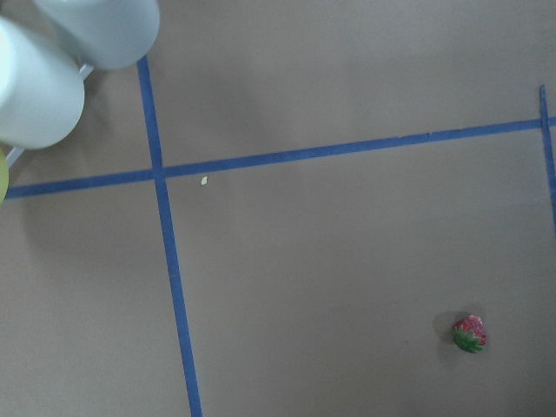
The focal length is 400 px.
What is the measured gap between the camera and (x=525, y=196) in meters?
0.424

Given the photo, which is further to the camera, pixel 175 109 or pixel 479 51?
pixel 479 51

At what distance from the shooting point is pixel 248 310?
37.7 centimetres

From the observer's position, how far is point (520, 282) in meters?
0.424

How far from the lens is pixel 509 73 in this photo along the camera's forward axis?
1.379ft

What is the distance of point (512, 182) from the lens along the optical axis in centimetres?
42.2

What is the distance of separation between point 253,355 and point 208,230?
12.5cm

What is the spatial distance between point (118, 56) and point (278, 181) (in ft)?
0.557

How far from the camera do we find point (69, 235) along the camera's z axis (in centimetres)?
35.1

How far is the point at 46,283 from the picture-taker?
0.348m

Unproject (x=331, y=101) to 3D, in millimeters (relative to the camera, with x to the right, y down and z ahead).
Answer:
(51, -106, 390)

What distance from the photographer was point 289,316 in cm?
38.4

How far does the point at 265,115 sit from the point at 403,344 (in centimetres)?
26.3

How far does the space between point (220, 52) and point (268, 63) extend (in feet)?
0.148

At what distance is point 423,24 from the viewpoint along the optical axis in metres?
0.404

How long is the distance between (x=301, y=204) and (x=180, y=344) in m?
0.170

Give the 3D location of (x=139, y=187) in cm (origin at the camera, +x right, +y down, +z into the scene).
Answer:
(-12.4, -2.1, 36.1)

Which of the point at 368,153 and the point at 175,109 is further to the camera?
the point at 368,153

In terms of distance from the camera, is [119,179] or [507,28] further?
[507,28]

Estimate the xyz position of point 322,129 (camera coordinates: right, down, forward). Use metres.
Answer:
(0.042, -0.079, 0.388)

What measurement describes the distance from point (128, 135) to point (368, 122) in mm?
226

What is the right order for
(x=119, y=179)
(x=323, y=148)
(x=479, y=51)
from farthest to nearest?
(x=479, y=51), (x=323, y=148), (x=119, y=179)

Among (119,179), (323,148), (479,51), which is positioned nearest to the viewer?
(119,179)
